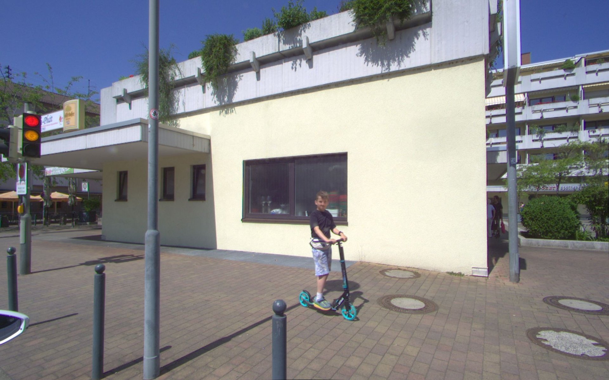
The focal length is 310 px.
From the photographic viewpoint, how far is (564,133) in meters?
28.7

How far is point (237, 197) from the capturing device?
27.4ft

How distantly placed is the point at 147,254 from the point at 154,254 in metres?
0.21

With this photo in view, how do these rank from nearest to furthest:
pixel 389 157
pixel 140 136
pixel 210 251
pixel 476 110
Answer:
1. pixel 476 110
2. pixel 389 157
3. pixel 140 136
4. pixel 210 251

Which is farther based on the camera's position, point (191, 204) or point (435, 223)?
point (191, 204)

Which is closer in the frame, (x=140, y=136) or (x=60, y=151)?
(x=140, y=136)

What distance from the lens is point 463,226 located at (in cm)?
580

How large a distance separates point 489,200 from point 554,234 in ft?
21.1

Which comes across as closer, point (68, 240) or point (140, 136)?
point (140, 136)

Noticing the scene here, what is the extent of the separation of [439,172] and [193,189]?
6727 mm

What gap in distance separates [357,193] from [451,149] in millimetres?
2007

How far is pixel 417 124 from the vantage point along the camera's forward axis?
6.20m

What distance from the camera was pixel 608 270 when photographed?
633 centimetres

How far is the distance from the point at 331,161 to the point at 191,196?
14.7 ft

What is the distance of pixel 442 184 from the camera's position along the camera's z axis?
598 cm

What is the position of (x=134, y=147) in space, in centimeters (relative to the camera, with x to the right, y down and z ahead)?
(-449, -122, 817)

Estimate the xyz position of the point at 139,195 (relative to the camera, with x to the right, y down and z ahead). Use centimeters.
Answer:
(-548, 0, 1029)

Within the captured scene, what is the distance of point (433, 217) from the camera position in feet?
19.9

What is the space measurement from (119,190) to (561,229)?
14.6 m

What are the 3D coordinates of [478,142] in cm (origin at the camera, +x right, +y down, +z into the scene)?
(318, -94, 570)

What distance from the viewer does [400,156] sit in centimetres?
637

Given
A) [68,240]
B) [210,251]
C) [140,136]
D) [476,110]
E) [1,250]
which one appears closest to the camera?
[476,110]

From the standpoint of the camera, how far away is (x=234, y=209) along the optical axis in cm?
838
